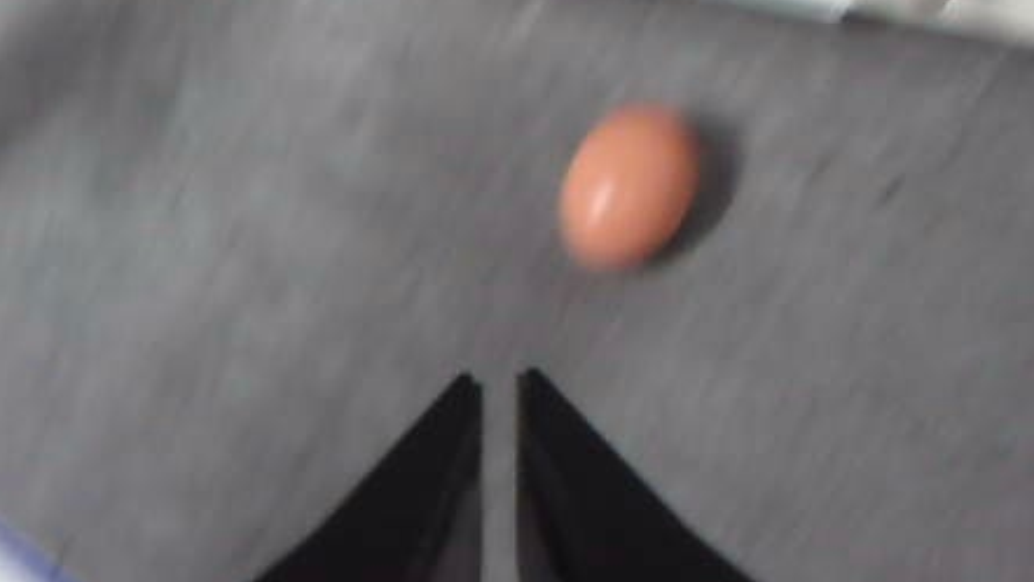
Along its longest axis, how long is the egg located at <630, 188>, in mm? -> Roughly 62 mm at its longest.
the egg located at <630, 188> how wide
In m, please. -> My estimate is 0.044 m.
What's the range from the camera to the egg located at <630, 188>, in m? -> 0.345 m.
